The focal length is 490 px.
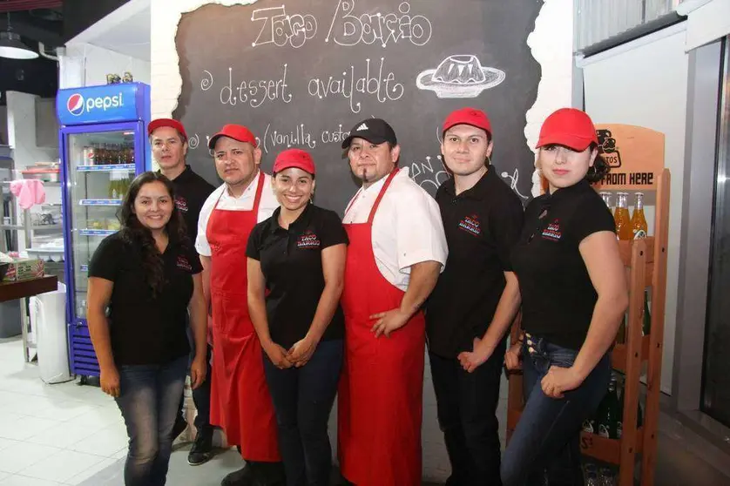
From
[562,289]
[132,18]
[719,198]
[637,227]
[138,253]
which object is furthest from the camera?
[132,18]

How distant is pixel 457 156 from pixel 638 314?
38.2 inches

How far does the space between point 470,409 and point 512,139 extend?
134cm

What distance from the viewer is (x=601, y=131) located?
2.35 metres

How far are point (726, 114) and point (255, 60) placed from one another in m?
2.80

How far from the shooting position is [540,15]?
2.42 metres

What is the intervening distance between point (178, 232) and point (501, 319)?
1389 millimetres

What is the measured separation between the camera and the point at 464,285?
6.57 ft

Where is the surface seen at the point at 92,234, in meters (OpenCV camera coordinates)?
(-2.36, -0.07, 4.28)

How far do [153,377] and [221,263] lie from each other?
0.65 metres

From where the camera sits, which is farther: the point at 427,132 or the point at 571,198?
the point at 427,132

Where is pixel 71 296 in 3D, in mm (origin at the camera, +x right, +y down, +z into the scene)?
(-2510, 459, 4230)

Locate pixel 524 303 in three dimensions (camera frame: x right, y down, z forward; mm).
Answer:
(568, 215, 1755)

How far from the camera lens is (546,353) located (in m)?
1.70

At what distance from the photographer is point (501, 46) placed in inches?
98.0

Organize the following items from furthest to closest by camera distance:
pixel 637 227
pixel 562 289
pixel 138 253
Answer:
pixel 637 227, pixel 138 253, pixel 562 289

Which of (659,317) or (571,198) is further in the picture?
(659,317)

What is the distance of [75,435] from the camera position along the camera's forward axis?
10.8 feet

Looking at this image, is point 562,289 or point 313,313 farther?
point 313,313

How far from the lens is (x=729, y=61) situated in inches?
112

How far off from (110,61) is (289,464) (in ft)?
19.0

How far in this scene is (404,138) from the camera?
2.68m

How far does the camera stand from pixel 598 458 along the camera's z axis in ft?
7.18
